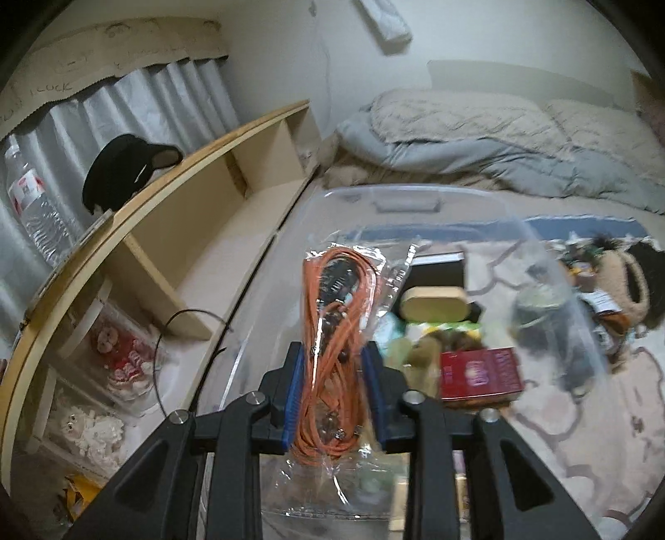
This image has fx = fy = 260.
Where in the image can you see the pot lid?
I can't spot any pot lid.
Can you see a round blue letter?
no
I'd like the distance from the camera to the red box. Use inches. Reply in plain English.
It's roughly 8.2 in from the lens.
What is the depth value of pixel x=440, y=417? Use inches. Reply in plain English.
The camera is 2.5 in from pixel x=440, y=417.
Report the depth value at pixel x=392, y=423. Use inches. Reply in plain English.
It's 2.7 in away.
